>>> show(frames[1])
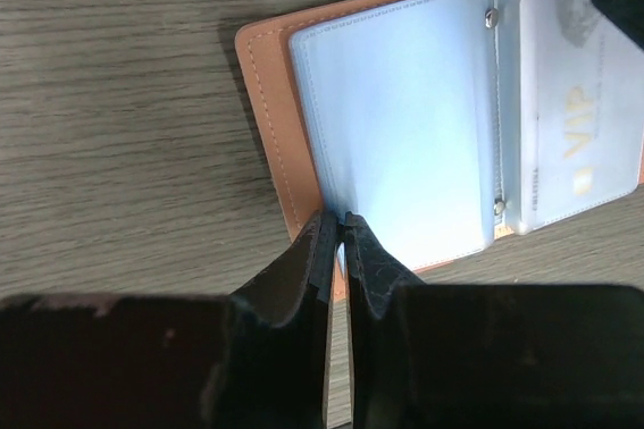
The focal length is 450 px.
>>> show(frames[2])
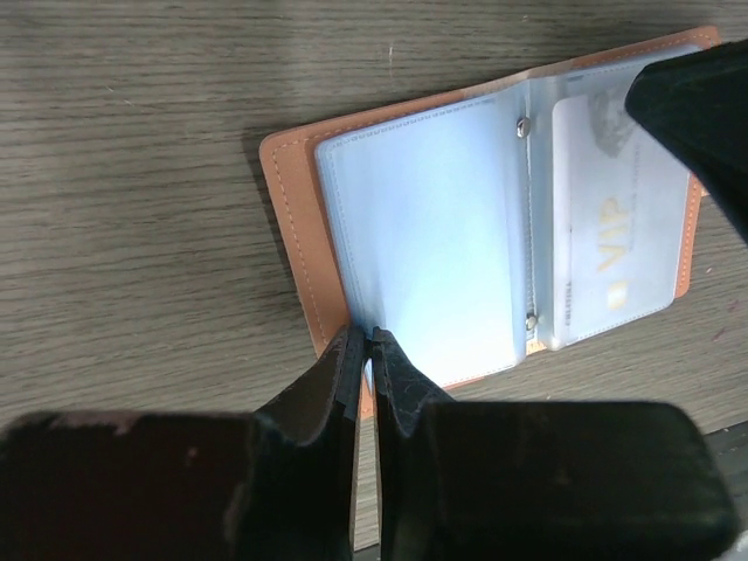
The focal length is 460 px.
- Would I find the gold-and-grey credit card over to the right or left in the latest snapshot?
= right
